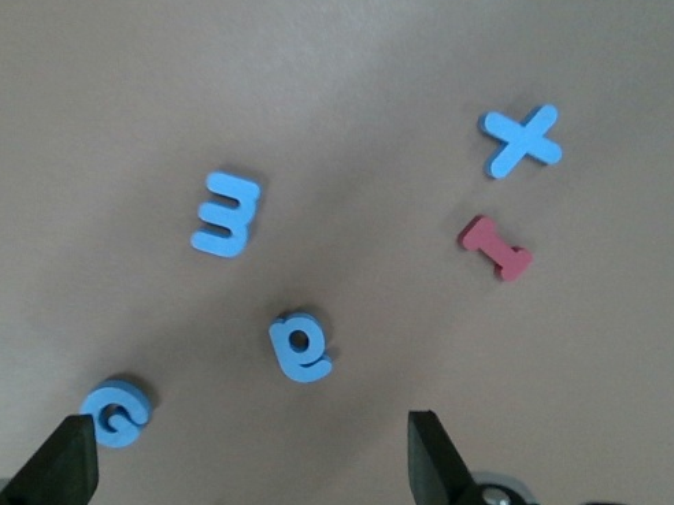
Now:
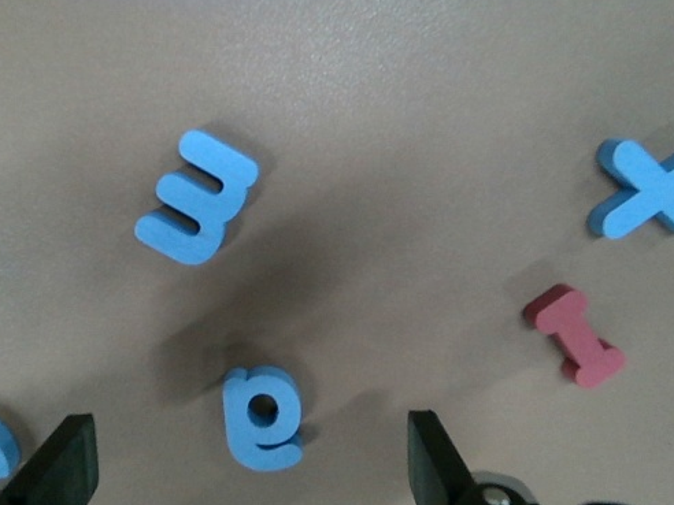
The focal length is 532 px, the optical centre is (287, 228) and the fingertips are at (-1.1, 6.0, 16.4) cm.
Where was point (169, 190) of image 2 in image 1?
[206, 213]
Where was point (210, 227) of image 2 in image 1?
[237, 230]
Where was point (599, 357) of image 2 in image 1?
[513, 258]
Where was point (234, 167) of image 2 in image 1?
[244, 189]
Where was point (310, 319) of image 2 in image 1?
[317, 276]
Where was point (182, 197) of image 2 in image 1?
[216, 216]
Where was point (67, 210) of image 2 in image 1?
[144, 238]
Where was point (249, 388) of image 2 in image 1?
[286, 327]
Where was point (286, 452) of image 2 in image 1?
[321, 366]
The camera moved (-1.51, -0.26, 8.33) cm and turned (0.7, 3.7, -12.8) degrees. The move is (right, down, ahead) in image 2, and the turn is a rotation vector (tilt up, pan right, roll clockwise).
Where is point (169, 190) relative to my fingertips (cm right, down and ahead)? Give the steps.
Match in image 1: (206, 213)
Lens distortion: small
Corrected for the turn = (206, 213) rotated by (-0.7, -3.7, 12.8) degrees = (175, 198)
Disparity in y = 198 − 190 = 8 px, too small to triangulate
Estimated depth ≈ 15.0 cm
Right of the camera = (x − centre x) × depth / focal length = (169 − 287) × 15.0 / 532 = -3.3 cm
Down from the camera = (y − centre y) × depth / focal length = (190 − 228) × 15.0 / 532 = -1.1 cm
Offset = (right, down, depth) − fingertips = (-3.3, -1.1, 15.0) − (-1.1, 6.0, 16.4) = (-2.2, -7.1, -1.4) cm
Would closing now pinch that exact spot? no
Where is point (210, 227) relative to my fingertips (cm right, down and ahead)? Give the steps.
Match in image 1: (237, 230)
Lens distortion: small
Corrected for the turn = (237, 230) rotated by (-0.7, -3.7, 12.8) degrees = (202, 221)
Disparity in x = 202 − 210 = -8 px, too small to triangulate
Estimated depth ≈ 15.2 cm
Right of the camera = (x − centre x) × depth / focal length = (210 − 287) × 15.2 / 532 = -2.2 cm
Down from the camera = (y − centre y) × depth / focal length = (227 − 228) × 15.2 / 532 = 0.0 cm
Offset = (right, down, depth) − fingertips = (-2.2, 0.0, 15.2) − (-1.1, 6.0, 16.4) = (-1.1, -6.0, -1.2) cm
Would closing now pinch that exact spot? no
